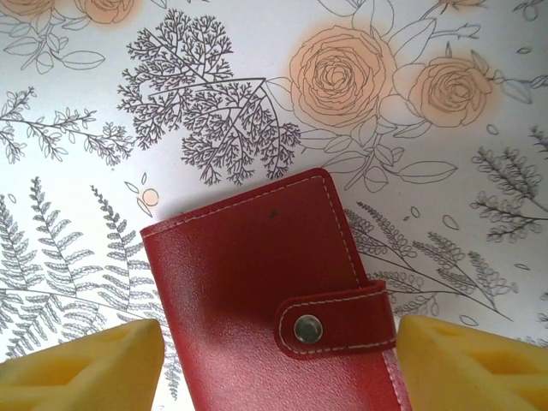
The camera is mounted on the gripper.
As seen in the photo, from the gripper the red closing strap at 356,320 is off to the right.
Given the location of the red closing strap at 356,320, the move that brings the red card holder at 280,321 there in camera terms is 2.4 centimetres right, 0.2 centimetres up and 0.5 centimetres back.
